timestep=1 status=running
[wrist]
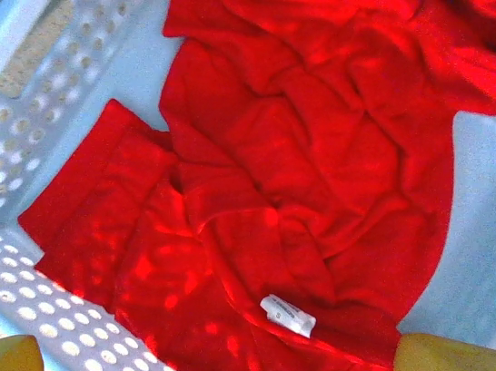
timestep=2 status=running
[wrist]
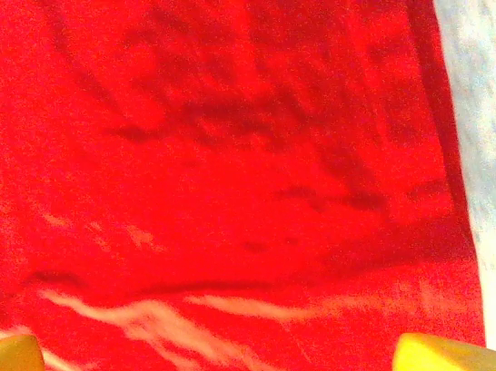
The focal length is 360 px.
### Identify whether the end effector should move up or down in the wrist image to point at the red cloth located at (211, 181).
up

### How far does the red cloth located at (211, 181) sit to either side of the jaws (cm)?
0.2 left

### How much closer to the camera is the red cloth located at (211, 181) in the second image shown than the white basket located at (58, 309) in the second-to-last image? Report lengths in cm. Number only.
4.3

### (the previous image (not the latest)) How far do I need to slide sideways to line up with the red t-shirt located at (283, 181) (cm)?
3.9 right

